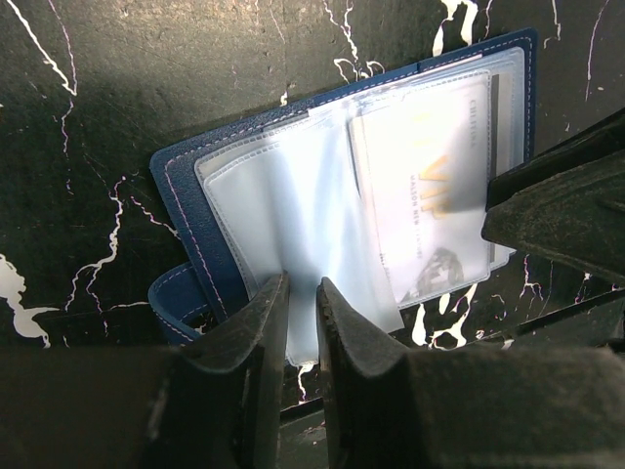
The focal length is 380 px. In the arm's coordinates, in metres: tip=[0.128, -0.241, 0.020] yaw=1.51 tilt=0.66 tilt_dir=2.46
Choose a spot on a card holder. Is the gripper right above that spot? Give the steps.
Card holder: pixel (176, 181)
Spot straight below the gripper: (300, 285)
Offset right in the picture ≈ -0.042 m
Offset up in the picture ≈ 0.044 m
Picture right, in the arm's axes = (cos(yaw), sin(yaw)) = (cos(1.51), sin(1.51)) = (0.061, 0.998)
Picture up, in the arm's axes = (-sin(yaw), cos(yaw)) = (-0.998, 0.061)
Move = offset right × picture right + offset up × picture up = -0.042 × (0.061, 0.998) + 0.044 × (-0.998, 0.061) = (-0.046, -0.039) m
Target = tip + move = (0.128, -0.241) + (-0.046, -0.039) = (0.082, -0.280) m
Length of the move = √((-0.046)² + (-0.039)²) = 0.060 m
Lined up (within 0.02 m)? 0.060 ≥ 0.02, so no
